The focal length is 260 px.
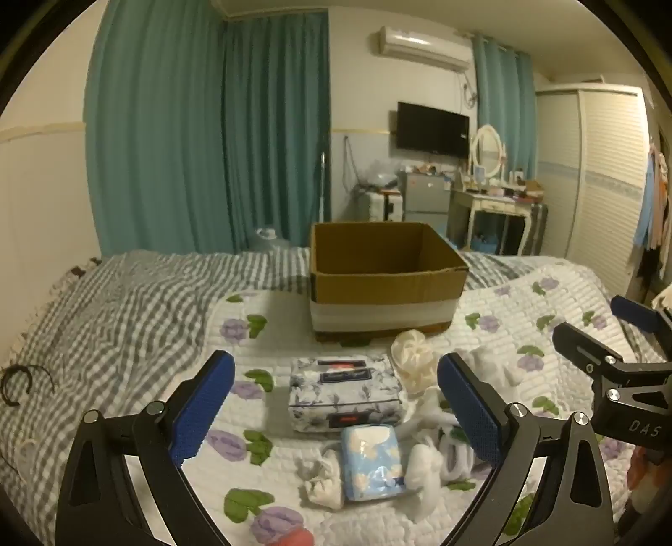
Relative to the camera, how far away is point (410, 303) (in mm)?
333

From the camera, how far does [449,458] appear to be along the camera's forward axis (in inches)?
7.55

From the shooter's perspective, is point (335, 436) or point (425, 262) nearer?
point (335, 436)

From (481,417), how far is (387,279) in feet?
0.823

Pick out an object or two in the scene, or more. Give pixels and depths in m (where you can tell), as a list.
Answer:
- open cardboard box (387, 279): 0.311 m
- small blue tissue pack (372, 462): 0.187 m
- black hair tie (17, 384)
- floral tissue pack (345, 393): 0.233 m
- grey checked sheet (105, 303)

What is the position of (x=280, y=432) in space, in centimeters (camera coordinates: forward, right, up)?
(23.7, -5.5, -15.8)

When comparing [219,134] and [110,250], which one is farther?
[219,134]

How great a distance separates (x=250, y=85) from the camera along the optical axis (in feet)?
5.508

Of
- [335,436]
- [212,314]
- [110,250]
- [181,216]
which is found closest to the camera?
[335,436]

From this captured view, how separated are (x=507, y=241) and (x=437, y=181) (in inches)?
45.65

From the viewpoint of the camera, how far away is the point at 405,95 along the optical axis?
1.781 meters

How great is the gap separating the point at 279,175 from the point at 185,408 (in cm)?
227.1

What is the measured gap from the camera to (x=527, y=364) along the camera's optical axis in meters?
0.297

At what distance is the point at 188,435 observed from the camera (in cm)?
6.3

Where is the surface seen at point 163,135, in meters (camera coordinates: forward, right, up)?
(0.976, -0.879, 0.760)

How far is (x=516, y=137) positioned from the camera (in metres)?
1.833

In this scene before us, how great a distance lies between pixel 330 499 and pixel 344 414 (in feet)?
0.278

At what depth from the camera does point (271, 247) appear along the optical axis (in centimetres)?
162.9
